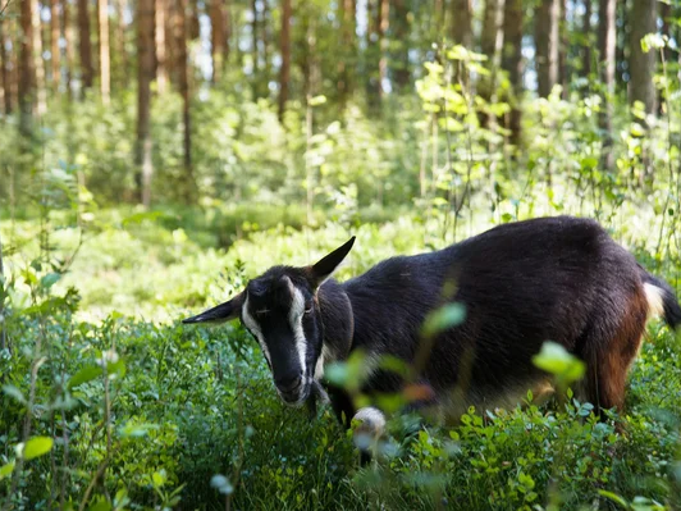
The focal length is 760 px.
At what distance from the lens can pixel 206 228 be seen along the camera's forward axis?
48.4ft

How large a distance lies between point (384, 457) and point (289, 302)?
893mm

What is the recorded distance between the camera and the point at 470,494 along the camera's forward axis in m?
3.47

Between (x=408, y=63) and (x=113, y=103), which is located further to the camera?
(x=408, y=63)

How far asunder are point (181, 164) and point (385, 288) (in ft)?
58.4

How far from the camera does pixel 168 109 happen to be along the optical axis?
25004 millimetres

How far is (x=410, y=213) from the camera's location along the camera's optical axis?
1320cm

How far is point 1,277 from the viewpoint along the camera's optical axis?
3525 mm

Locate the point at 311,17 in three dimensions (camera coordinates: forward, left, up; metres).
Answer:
(24.21, 0.92, 7.63)

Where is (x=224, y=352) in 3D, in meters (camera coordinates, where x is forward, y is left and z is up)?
(5.14, 0.79, -0.66)

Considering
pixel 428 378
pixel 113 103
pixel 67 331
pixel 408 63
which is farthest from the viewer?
pixel 408 63

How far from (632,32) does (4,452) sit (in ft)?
35.9

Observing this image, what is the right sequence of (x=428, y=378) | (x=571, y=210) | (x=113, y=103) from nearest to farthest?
(x=428, y=378)
(x=571, y=210)
(x=113, y=103)

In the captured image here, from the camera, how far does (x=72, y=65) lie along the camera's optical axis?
3867 centimetres

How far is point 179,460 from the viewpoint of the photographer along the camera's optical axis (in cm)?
386

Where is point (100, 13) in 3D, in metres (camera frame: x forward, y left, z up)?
(28.25, 8.97, 9.04)

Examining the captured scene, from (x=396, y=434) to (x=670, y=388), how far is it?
1487mm

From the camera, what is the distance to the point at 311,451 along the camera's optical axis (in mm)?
4059

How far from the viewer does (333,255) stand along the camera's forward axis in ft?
13.2

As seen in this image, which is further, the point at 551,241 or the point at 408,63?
the point at 408,63

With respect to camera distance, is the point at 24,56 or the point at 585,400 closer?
the point at 585,400

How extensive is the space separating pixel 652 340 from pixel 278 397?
280 centimetres

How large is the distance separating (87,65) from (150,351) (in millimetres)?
28141
